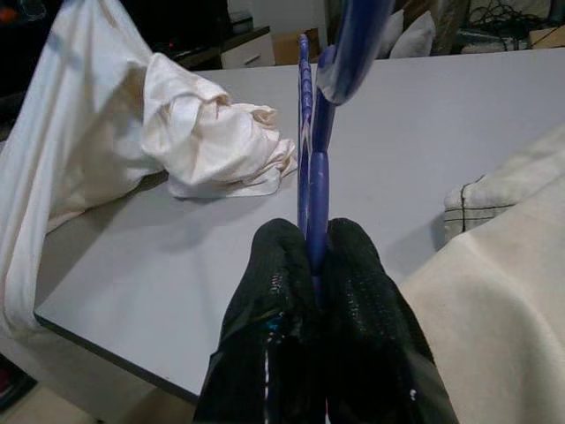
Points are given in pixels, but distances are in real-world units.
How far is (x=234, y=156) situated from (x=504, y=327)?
266 mm

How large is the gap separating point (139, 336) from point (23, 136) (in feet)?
0.646

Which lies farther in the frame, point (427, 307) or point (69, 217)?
point (69, 217)

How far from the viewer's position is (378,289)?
0.066 meters

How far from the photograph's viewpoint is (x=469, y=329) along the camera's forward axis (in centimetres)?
12.7

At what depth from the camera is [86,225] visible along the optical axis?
0.376 meters

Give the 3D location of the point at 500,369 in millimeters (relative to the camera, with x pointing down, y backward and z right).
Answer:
(51, -116, 73)

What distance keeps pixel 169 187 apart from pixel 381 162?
0.734ft

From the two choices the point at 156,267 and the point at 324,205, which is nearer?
the point at 324,205

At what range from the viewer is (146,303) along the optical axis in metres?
0.265

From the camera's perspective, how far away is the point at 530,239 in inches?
6.16

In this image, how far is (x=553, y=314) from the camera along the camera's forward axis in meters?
0.126

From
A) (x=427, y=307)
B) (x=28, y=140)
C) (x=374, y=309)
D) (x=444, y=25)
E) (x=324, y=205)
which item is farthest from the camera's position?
(x=444, y=25)

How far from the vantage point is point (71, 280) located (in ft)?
1.001

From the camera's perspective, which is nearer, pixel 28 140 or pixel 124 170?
pixel 28 140

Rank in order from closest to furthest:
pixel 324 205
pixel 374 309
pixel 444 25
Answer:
pixel 374 309 < pixel 324 205 < pixel 444 25

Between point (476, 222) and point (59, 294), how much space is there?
0.315 m

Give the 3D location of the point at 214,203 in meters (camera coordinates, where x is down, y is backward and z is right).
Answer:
(-0.009, -0.362, -0.065)

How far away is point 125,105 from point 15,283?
0.184 meters

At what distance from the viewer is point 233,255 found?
0.288 metres

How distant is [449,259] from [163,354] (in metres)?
0.177

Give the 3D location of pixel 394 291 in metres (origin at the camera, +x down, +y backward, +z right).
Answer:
(0.015, -0.068, 0.022)

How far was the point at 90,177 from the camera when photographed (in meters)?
0.367
